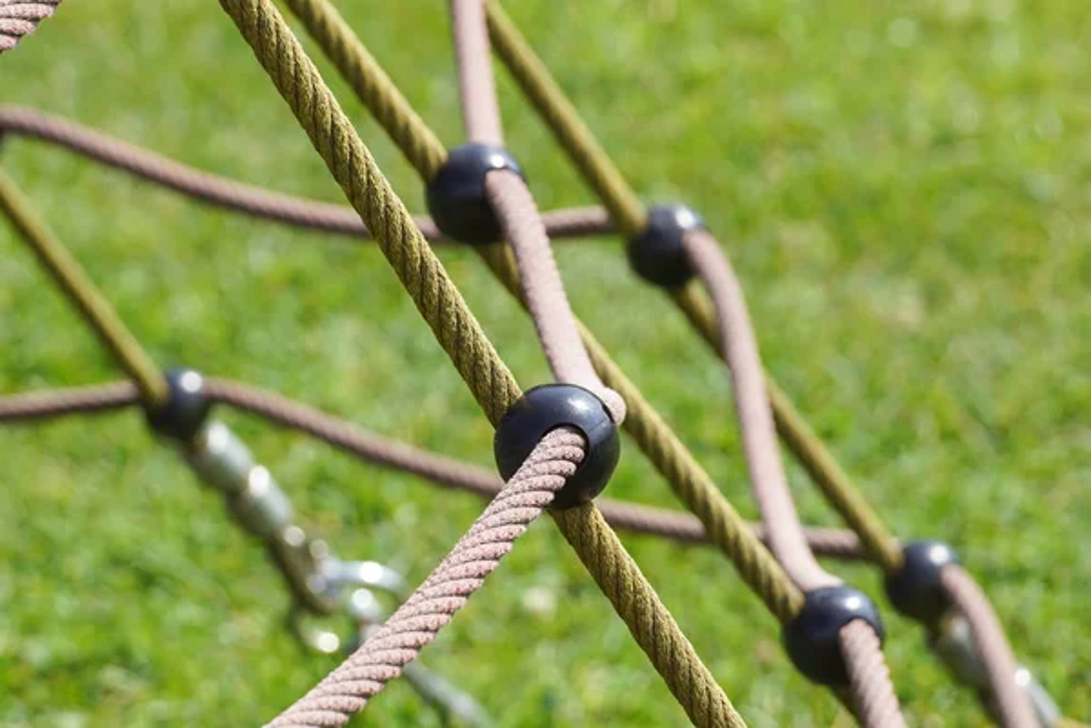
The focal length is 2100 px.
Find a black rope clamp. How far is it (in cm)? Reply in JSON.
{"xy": [559, 415], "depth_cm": 83.1}
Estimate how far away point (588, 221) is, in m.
1.145
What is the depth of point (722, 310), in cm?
110.8
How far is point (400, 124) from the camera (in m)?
0.972
